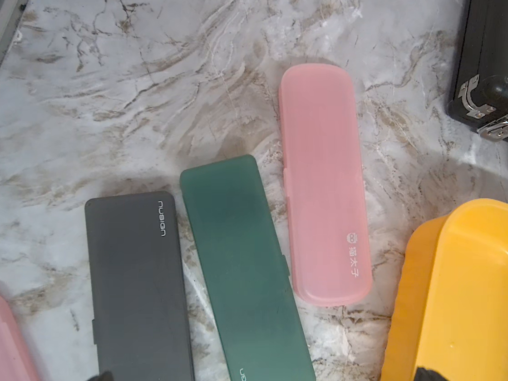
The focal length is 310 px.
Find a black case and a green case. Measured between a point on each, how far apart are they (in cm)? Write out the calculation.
Black case: pixel (134, 254), depth: about 24.3 cm
Green case: pixel (243, 262), depth: about 26.1 cm
Gap in the image plane: about 8.6 cm
Depth gap = 26.1 - 24.3 = 1.8 cm
Distance = sqrt(gap in the image plane^2 + depth gap^2) = sqrt(8.6^2 + 1.8^2) = 8.8 cm
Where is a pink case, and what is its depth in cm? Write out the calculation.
Pixel: (331, 264)
Edge pixels: (314, 63), (334, 305)
Span in the image = sqrt((334 - 314)^2 + (305 - 63)^2) = 243 px
Physical span: about 21.7 cm
Distance from the camera = focal length * physical span / span in the image = 310 * 21.7 / 243 = 27.7 cm
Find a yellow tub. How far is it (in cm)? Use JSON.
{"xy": [497, 313], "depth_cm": 32.0}
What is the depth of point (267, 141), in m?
0.30
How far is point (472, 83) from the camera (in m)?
0.30
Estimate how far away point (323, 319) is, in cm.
29.4
